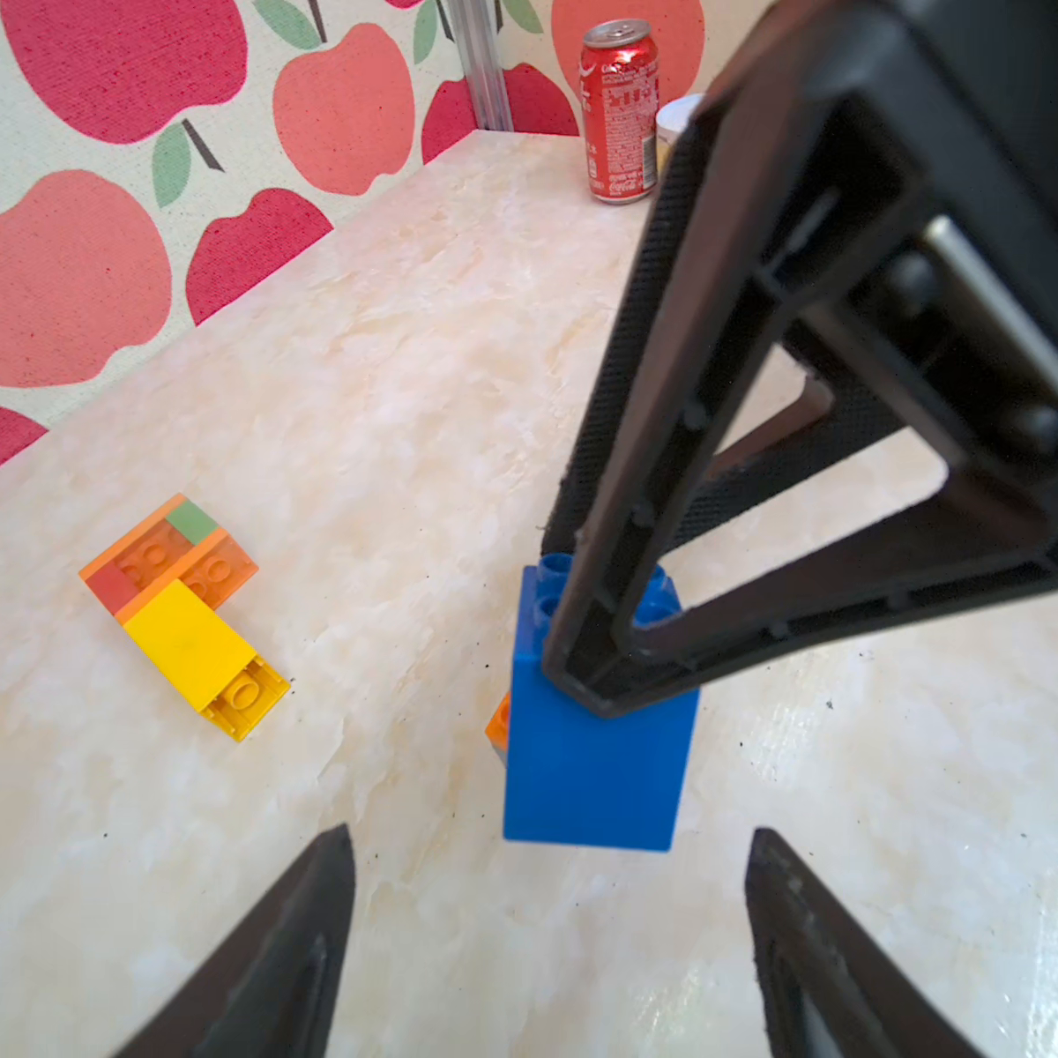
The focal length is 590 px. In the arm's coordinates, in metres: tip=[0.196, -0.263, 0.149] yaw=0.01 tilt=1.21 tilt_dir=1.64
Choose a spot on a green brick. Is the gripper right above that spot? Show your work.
Green brick: at (193, 523)
Going straight down, the gripper lands at: (624, 974)
Offset right in the picture: about -0.219 m
Offset up in the picture: about 0.194 m
Picture right, in the arm's axes = (cos(yaw), sin(yaw)) = (cos(0.01), sin(0.01)) = (1.000, 0.010)
Picture up, in the arm's axes = (-sin(yaw), cos(yaw)) = (-0.010, 1.000)
Move = offset right * picture right + offset up * picture up = -0.219 * (1.000, 0.010) + 0.194 * (-0.010, 1.000) = (-0.221, 0.192) m
New position = tip + move = (0.196, -0.263) + (-0.221, 0.192) = (-0.025, -0.071) m
Length of the move = sqrt((-0.221)^2 + 0.192^2) = 0.293 m
Lined up (within 0.02 m)? 0.293 >= 0.02, so no
